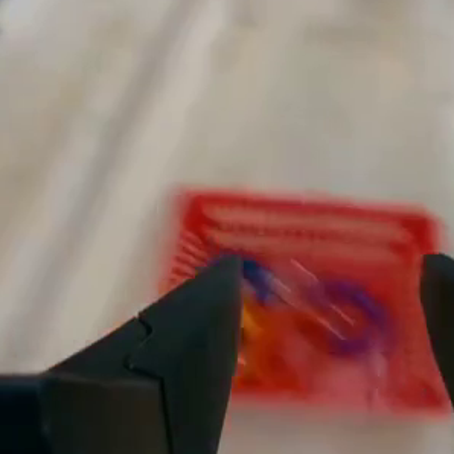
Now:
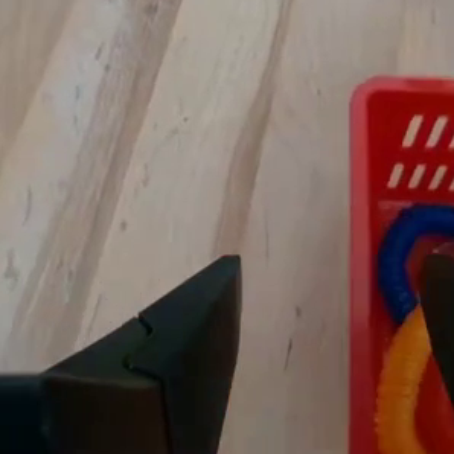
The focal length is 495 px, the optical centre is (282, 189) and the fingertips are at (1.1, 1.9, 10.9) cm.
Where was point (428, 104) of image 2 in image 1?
[224, 203]
